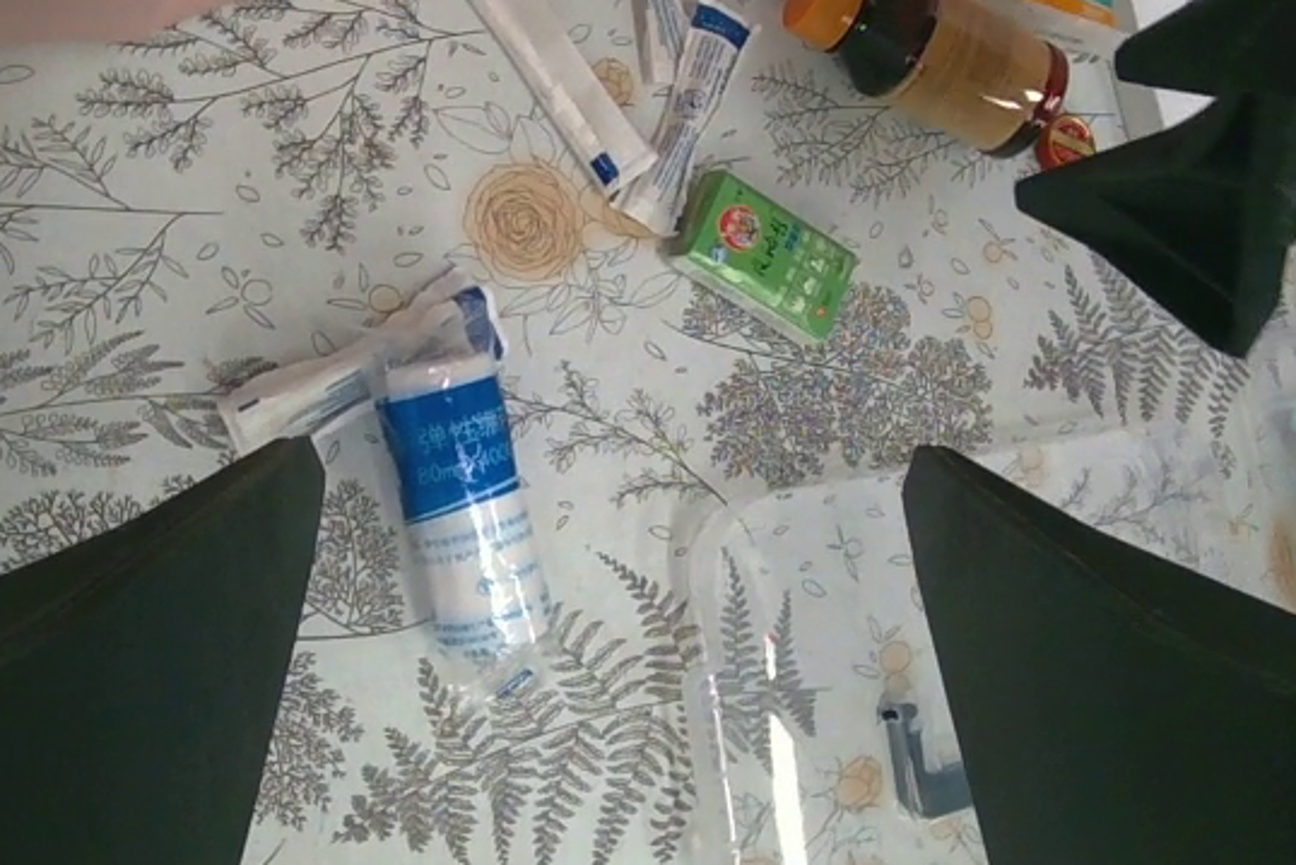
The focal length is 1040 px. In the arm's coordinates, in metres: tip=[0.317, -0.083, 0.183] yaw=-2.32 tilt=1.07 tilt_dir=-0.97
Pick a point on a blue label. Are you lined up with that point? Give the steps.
Blue label: at (444, 427)
Where the gripper would land if it went straight down: (430, 476)
Offset right in the image ≈ 0.003 m
Offset up in the image ≈ 0.013 m
Image right, in the arm's axes = (cos(yaw), sin(yaw)) = (cos(-2.32), sin(-2.32)) = (-0.681, -0.732)
Image up, in the arm's axes = (-sin(yaw), cos(yaw)) = (0.732, -0.681)
Move = offset right × image right + offset up × image up = 0.003 × (-0.681, -0.732) + 0.013 × (0.732, -0.681) = (0.007, -0.011) m
Goal = tip + move = (0.317, -0.083) + (0.007, -0.011) = (0.324, -0.094) m
Distance to move = √(0.007² + (-0.011)²) = 0.013 m
Lined up (within 0.02 m)? 0.013 < 0.02, so yes
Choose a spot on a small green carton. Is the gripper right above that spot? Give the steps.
Small green carton: at (750, 249)
Where the gripper would land if it went straight down: (430, 476)
Offset right in the image ≈ 0.104 m
Offset up in the image ≈ 0.075 m
Image right, in the arm's axes = (cos(yaw), sin(yaw)) = (cos(-2.32), sin(-2.32)) = (-0.681, -0.732)
Image up, in the arm's axes = (-sin(yaw), cos(yaw)) = (0.732, -0.681)
Move = offset right × image right + offset up × image up = 0.104 × (-0.681, -0.732) + 0.075 × (0.732, -0.681) = (-0.016, -0.127) m
Goal = tip + move = (0.317, -0.083) + (-0.016, -0.127) = (0.301, -0.210) m
Distance to move = √((-0.016)² + (-0.127)²) = 0.128 m
Lined up (within 0.02 m)? 0.128 ≥ 0.02, so no
